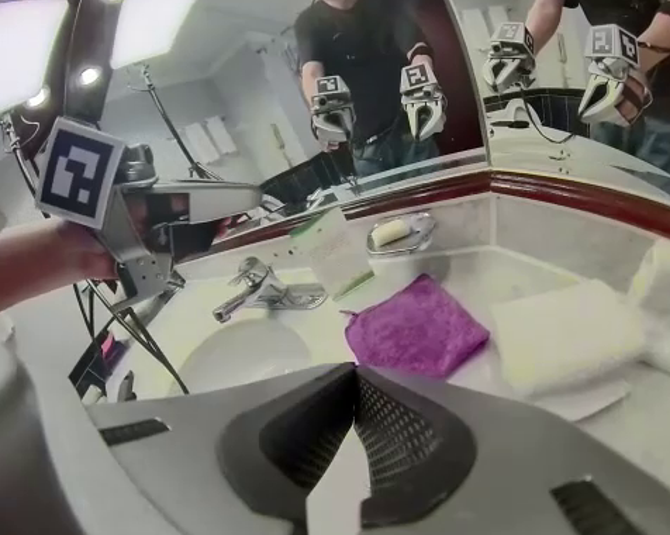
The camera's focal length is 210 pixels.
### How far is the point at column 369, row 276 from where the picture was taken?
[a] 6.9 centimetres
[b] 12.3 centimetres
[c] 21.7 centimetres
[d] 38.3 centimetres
d

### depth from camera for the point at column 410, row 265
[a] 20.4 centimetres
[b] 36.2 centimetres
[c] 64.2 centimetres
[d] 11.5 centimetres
b

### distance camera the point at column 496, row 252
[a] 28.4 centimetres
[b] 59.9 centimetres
a

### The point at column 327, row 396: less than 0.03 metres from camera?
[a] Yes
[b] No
b

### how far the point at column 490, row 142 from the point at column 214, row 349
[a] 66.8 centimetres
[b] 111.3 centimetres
a

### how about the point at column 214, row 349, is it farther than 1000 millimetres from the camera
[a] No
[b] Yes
a

